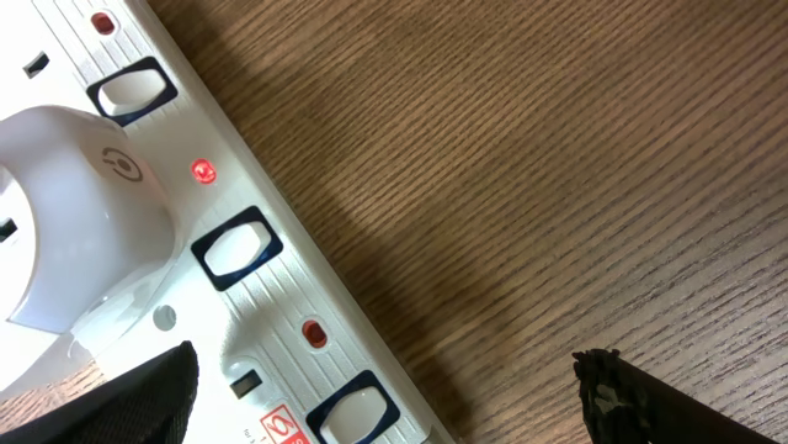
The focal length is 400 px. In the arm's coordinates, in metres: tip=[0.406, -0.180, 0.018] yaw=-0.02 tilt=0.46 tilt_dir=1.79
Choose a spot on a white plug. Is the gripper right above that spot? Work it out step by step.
White plug: at (74, 234)
Where the gripper would land: (400, 335)
Gap right in the image ~ -0.059 m
Gap up in the image ~ 0.031 m
Image right, in the arm's axes = (cos(yaw), sin(yaw)) = (cos(-0.02), sin(-0.02)) = (1.000, -0.020)
Image up, in the arm's axes = (-sin(yaw), cos(yaw)) = (0.020, 1.000)
Move = gap right * image right + gap up * image up = -0.059 * (1.000, -0.020) + 0.031 * (0.020, 1.000) = (-0.058, 0.032) m
New position = tip + move = (0.406, -0.180) + (-0.058, 0.032) = (0.348, -0.148) m
Length of the move = sqrt((-0.058)**2 + 0.032**2) = 0.066 m
Lined up (within 0.02 m)? 0.066 >= 0.02, so no
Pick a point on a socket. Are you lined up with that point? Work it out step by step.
Socket: at (246, 307)
Where the gripper would land: (400, 335)
Gap right in the image ~ -0.039 m
Gap up in the image ~ 0.011 m
Image right, in the arm's axes = (cos(yaw), sin(yaw)) = (cos(-0.02), sin(-0.02)) = (1.000, -0.020)
Image up, in the arm's axes = (-sin(yaw), cos(yaw)) = (0.020, 1.000)
Move = gap right * image right + gap up * image up = -0.039 * (1.000, -0.020) + 0.011 * (0.020, 1.000) = (-0.039, 0.012) m
New position = tip + move = (0.406, -0.180) + (-0.039, 0.012) = (0.367, -0.168) m
Length of the move = sqrt((-0.039)**2 + 0.012**2) = 0.041 m
Lined up (within 0.02 m)? 0.041 >= 0.02, so no
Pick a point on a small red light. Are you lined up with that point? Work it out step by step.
Small red light: at (202, 172)
Where the gripper would land: (400, 335)
Gap right in the image ~ -0.054 m
Gap up in the image ~ 0.048 m
Image right, in the arm's axes = (cos(yaw), sin(yaw)) = (cos(-0.02), sin(-0.02)) = (1.000, -0.020)
Image up, in the arm's axes = (-sin(yaw), cos(yaw)) = (0.020, 1.000)
Move = gap right * image right + gap up * image up = -0.054 * (1.000, -0.020) + 0.048 * (0.020, 1.000) = (-0.053, 0.049) m
New position = tip + move = (0.406, -0.180) + (-0.053, 0.049) = (0.353, -0.131) m
Length of the move = sqrt((-0.053)**2 + 0.049**2) = 0.072 m
Lined up (within 0.02 m)? 0.072 >= 0.02, so no
